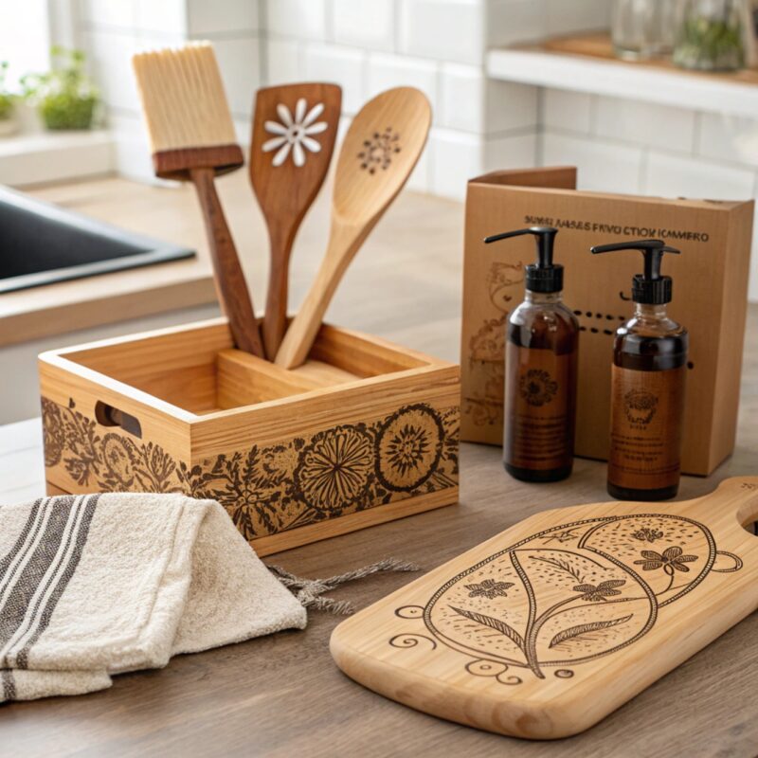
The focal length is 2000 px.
The estimated depth of the wooden spoon near (361, 197) from the camera is 156 cm.
Pixel (33, 645) sits 126 cm from the camera.
From pixel (408, 488) to the kraft paper box near (608, 297) it is 23 cm.
In camera coordinates, the black pump dispenser near (652, 275) has a depth of 145 cm.
Between the wooden spoon near (361, 197) and the wooden utensil box near (255, 429), the distance is 25 cm.
A string stretched from the amber glass bottle near (647, 388) to the black pump dispenser near (652, 275) would measure 8 cm.
The depth of the amber glass bottle near (647, 388) is 147 cm.
